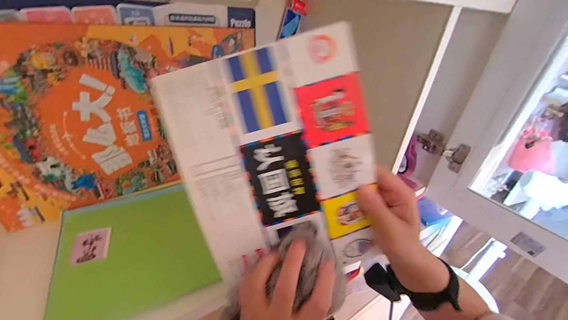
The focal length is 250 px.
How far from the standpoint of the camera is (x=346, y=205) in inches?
10.26

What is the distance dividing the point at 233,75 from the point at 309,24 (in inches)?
14.53

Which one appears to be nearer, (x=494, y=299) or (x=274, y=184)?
(x=274, y=184)

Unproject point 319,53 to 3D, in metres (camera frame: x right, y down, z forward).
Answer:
(0.032, -0.095, 0.222)

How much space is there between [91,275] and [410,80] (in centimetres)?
52.4

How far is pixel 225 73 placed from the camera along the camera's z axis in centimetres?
22.7

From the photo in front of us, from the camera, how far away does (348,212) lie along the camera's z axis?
0.863ft

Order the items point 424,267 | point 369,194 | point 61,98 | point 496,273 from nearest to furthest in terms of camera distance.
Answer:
point 369,194
point 424,267
point 61,98
point 496,273

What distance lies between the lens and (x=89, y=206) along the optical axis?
1.408 feet

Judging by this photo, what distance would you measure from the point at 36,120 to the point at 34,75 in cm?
6.3

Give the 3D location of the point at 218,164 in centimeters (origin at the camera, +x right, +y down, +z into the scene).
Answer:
(-6.3, 0.4, 23.7)

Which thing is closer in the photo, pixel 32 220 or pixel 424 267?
pixel 424 267

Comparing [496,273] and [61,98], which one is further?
[496,273]

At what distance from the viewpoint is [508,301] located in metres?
1.59

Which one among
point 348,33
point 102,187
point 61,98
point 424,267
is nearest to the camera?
point 348,33

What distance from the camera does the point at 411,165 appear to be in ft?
1.95

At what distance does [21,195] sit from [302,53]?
1.519 feet

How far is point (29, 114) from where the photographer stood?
335mm

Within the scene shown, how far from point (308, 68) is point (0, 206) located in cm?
48.8

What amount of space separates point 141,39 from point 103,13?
0.05m

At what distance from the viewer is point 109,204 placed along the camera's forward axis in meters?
0.43

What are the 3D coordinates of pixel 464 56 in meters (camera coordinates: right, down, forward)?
(0.368, -0.209, 0.503)

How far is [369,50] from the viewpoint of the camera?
42.2 centimetres
